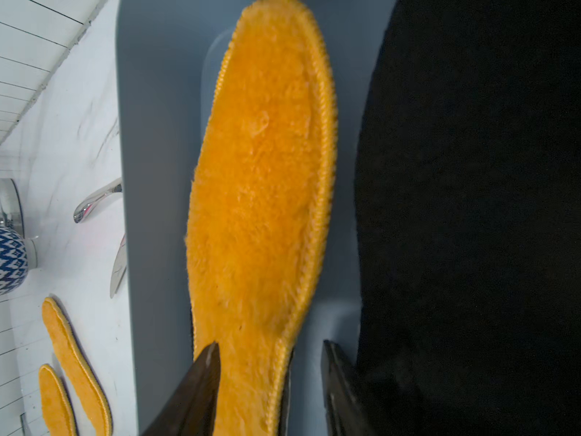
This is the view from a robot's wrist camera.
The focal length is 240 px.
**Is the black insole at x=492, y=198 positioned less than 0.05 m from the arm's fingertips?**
Nope.

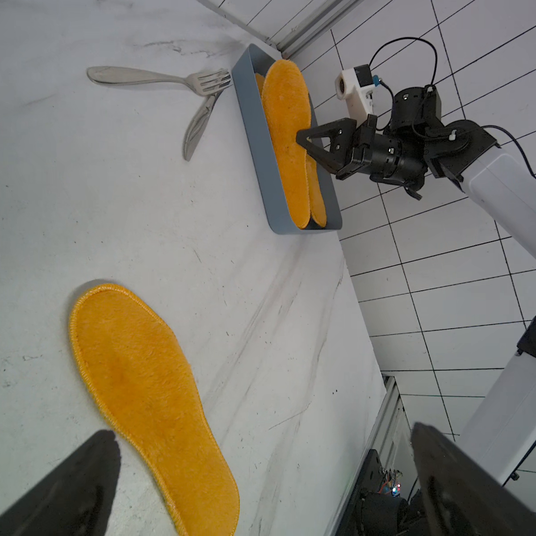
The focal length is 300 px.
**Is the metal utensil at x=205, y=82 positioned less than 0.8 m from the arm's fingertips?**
Yep.

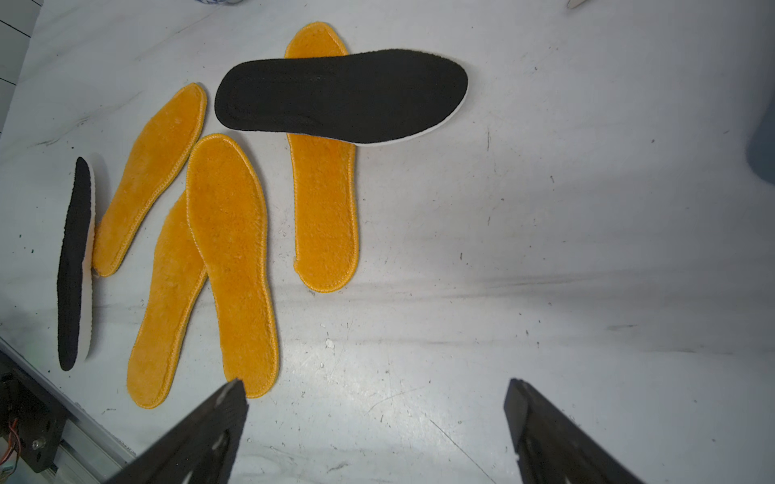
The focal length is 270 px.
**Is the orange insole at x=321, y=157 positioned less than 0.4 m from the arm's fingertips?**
Yep.

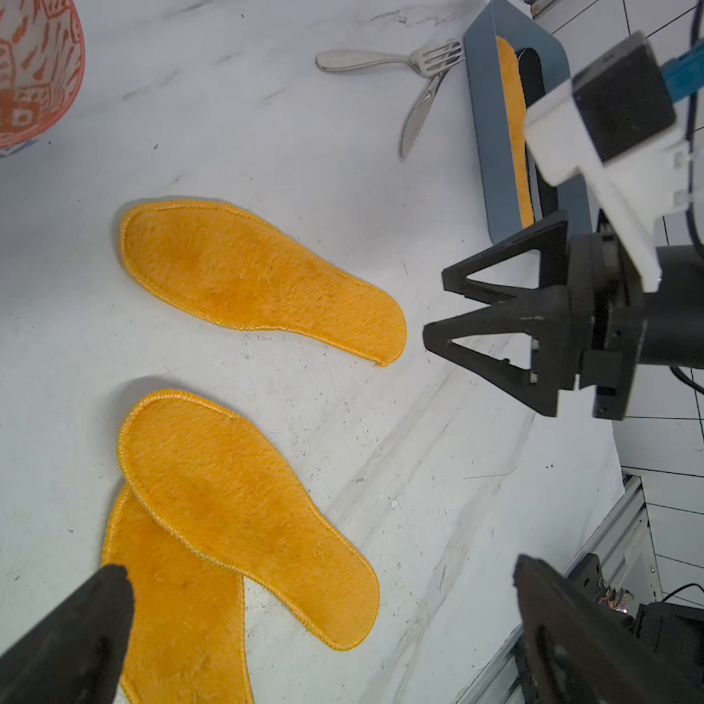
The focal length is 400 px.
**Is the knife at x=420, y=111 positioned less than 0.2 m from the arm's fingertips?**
Nope.

